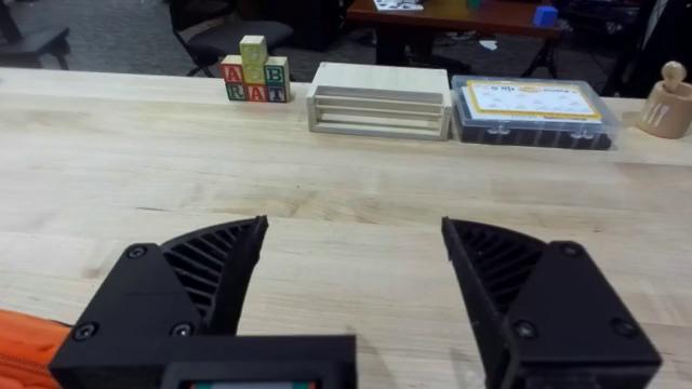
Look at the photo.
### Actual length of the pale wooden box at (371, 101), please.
Maybe 18.0 cm.

